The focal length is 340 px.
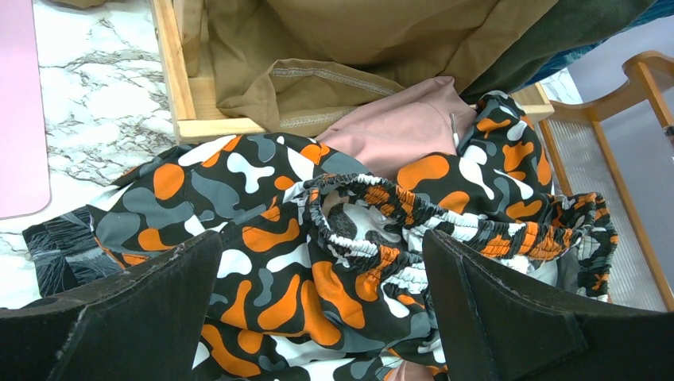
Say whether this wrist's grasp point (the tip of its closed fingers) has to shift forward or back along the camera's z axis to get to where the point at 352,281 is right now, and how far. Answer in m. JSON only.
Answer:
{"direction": "forward", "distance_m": 0.065}

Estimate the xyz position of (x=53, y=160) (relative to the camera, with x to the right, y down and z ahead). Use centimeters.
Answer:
(-24.6, -2.9, 29.1)

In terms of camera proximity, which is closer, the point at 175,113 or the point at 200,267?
the point at 200,267

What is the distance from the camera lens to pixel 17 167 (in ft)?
0.915

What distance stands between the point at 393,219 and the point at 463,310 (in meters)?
0.120

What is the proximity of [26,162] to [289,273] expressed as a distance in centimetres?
24.9

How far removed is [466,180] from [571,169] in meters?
0.462

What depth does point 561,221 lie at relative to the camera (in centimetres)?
29.9

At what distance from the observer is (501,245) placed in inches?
8.86

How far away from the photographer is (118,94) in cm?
33.4

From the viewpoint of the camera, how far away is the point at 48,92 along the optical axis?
309 mm

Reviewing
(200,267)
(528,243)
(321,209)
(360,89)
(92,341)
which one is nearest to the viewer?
(92,341)

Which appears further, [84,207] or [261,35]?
[261,35]

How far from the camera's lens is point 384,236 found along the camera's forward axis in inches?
9.13

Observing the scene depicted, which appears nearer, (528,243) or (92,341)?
(92,341)

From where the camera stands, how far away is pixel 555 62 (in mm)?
352

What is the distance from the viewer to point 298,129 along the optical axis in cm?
34.1

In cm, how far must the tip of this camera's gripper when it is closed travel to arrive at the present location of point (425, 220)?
8.4

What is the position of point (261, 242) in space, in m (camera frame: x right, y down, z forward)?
(-0.050, 0.030, 0.218)

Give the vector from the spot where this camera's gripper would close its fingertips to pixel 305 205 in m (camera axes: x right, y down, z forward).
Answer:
(-0.017, -0.011, 0.090)

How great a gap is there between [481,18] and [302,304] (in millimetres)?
243

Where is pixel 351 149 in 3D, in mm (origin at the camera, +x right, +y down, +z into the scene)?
(10, -38, 290)

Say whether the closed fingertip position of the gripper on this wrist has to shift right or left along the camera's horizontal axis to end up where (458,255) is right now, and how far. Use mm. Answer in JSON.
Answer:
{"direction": "right", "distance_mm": 45}

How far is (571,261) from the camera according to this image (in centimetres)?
31.3

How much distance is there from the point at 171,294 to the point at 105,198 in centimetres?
17.8

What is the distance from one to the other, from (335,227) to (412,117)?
0.466 ft

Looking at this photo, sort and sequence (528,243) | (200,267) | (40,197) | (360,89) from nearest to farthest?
(200,267) < (528,243) < (40,197) < (360,89)
